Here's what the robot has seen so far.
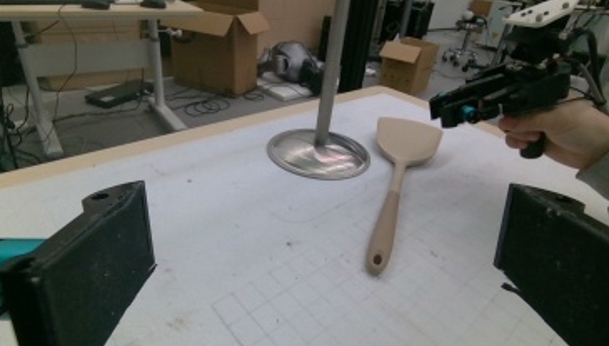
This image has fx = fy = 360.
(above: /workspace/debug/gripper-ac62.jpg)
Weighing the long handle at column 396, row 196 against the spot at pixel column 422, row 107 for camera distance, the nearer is the long handle at column 396, row 196.
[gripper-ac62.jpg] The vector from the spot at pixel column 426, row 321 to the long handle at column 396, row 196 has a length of 16 centimeters.
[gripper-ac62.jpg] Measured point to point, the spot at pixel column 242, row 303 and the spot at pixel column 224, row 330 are 3 centimeters apart.
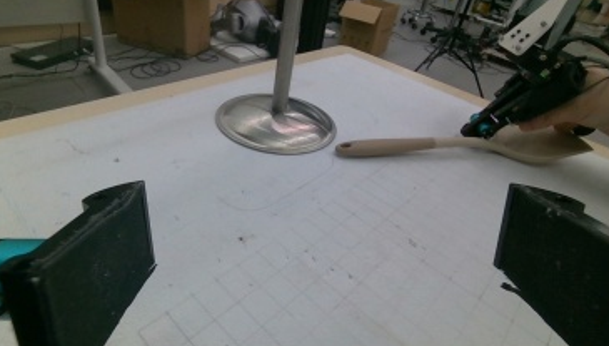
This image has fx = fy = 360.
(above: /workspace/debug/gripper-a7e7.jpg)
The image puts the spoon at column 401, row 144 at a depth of 43 centimeters.
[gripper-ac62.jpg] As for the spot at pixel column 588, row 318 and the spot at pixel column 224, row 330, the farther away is the spot at pixel column 224, row 330.
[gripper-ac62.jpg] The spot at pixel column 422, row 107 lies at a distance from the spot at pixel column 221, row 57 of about 185 centimeters.
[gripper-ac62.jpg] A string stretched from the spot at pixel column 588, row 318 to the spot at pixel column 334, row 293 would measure 26 centimeters.
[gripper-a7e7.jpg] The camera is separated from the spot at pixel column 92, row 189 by 30 centimeters.
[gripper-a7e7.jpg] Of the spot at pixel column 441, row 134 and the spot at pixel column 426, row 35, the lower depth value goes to the spot at pixel column 441, row 134.
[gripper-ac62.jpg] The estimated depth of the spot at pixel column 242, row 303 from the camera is 29 centimeters.
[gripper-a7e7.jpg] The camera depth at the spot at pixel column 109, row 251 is 7 centimeters.
